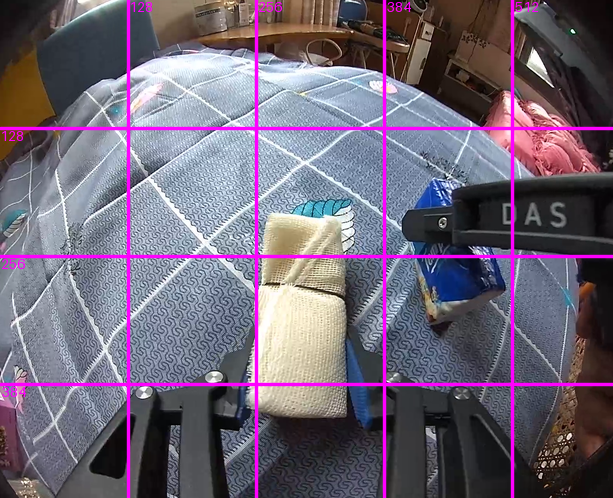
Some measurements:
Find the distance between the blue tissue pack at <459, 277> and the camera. about 9.8 cm
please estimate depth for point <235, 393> about 6.7 cm
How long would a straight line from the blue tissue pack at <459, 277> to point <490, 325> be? about 7.9 cm
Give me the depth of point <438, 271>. about 11.3 cm
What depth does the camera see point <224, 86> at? about 24.7 cm
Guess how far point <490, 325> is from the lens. about 12.8 cm
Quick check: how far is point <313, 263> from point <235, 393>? about 7.0 cm
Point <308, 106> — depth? about 23.8 cm
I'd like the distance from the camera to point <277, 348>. about 9.1 cm
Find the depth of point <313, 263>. about 11.7 cm
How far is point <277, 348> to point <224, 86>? about 31.5 cm
